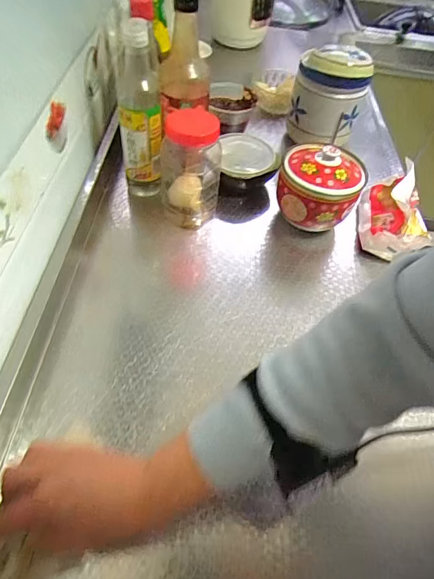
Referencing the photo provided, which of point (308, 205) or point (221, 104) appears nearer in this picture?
point (308, 205)

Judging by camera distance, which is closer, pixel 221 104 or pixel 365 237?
pixel 365 237

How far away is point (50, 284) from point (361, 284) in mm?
424

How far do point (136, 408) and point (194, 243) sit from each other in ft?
0.867

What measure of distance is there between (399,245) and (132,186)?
0.422 meters

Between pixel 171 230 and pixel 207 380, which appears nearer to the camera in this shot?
pixel 207 380

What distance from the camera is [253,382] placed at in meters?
0.306

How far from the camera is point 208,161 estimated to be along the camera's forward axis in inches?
23.79

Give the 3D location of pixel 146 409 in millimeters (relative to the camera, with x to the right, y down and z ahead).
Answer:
(-77, 132, 429)

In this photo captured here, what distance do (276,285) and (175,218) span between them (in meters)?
0.185

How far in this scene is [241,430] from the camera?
0.945ft

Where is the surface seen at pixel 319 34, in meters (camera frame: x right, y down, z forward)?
(0.316, -0.788, 1.211)

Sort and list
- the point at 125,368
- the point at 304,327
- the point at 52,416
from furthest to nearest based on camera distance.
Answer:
the point at 304,327, the point at 125,368, the point at 52,416

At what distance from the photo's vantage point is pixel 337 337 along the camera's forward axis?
27.0cm

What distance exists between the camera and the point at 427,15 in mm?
1245

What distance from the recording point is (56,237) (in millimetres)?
506

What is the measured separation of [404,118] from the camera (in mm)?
1364

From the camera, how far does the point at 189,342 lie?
485 mm

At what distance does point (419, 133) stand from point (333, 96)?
104.0 centimetres

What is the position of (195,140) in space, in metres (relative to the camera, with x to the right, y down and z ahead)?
(-0.027, -0.188, 0.494)

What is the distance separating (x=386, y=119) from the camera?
4.391 ft

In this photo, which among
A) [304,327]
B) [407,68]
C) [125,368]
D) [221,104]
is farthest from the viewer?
[407,68]

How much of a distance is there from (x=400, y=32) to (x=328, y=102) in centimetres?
74.4
